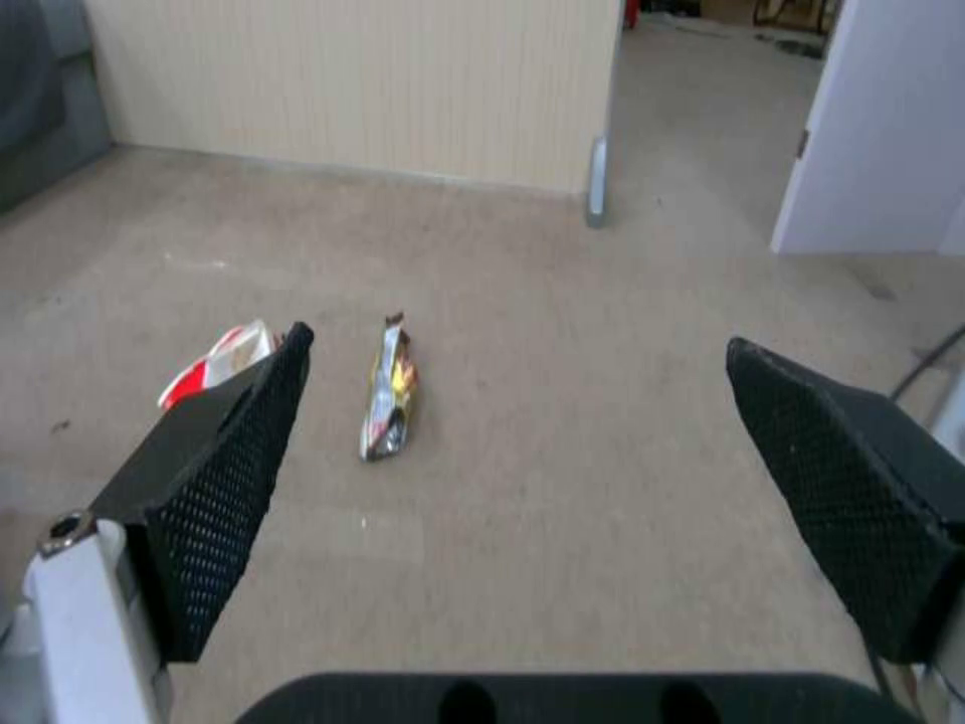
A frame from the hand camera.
Query: Let me know the length of the shiny wrapper located at x=391, y=391.
Result: Approximately 18.1 cm
Query: How far is it from the carton located at x=216, y=361 over to the shiny wrapper located at x=391, y=391?
Result: Approximately 22.7 cm
Query: In this picture, how far from the camera is the carton located at x=216, y=361?
Result: Approximately 64.0 cm
Query: What is the depth value of the shiny wrapper located at x=391, y=391?
Result: Approximately 67.0 cm
